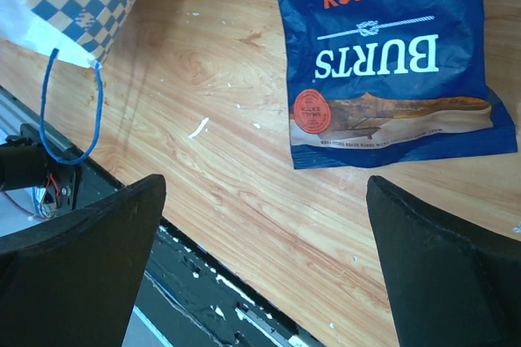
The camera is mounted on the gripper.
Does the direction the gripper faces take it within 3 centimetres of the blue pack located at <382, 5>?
no
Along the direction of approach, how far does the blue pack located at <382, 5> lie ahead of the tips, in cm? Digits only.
8.3
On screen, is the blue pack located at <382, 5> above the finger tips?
yes
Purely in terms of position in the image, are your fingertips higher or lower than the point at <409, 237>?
higher
